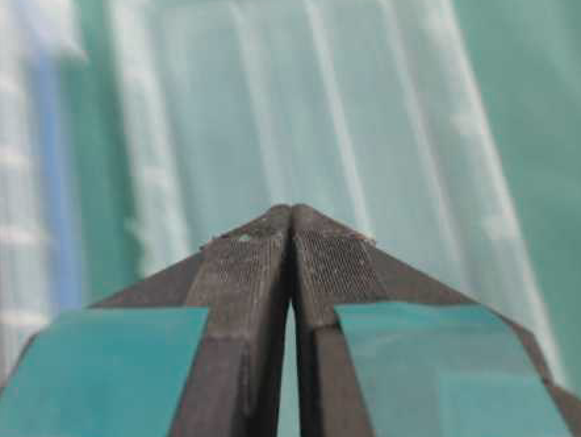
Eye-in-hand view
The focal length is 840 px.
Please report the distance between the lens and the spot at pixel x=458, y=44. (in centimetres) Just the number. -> 48.7
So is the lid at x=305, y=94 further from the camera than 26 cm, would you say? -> Yes
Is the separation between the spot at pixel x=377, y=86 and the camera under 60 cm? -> Yes
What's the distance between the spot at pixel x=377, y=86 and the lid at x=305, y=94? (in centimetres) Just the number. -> 4.3
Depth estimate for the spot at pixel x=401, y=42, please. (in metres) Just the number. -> 0.499
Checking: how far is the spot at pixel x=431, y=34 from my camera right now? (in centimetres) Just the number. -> 49.8
